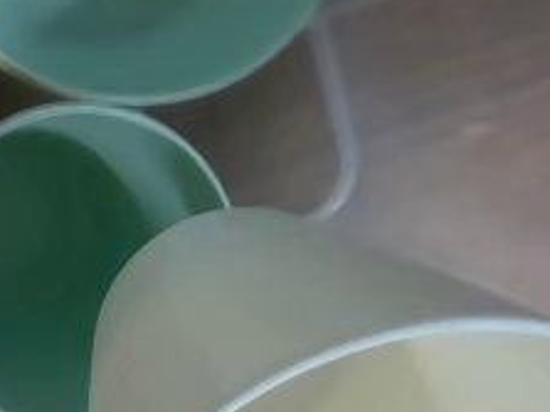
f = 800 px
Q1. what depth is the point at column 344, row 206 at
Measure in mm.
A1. 316 mm

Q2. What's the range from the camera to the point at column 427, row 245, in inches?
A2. 13.3 in

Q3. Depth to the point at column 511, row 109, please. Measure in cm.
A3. 34.8 cm

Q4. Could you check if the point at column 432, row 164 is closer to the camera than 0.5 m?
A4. yep

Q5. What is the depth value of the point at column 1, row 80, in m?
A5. 0.247 m

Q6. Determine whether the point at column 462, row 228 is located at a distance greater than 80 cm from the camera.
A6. nope

